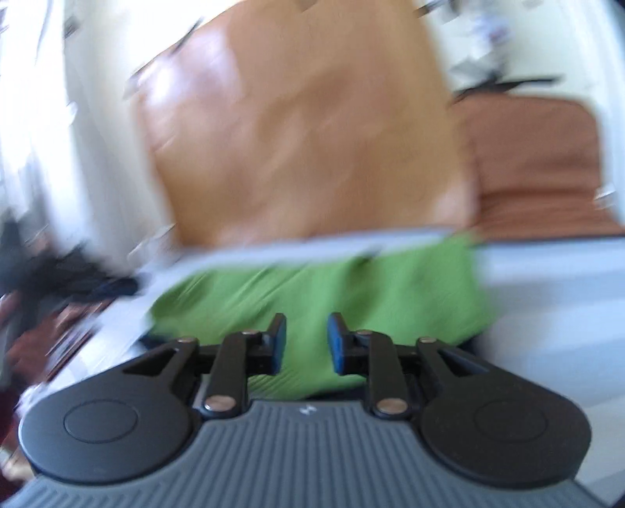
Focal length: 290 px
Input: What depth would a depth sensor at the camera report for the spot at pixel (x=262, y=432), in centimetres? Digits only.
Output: 4.7
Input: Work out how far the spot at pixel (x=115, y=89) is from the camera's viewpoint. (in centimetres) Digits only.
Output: 62.3
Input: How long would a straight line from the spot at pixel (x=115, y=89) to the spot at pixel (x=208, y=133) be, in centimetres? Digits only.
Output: 40.9
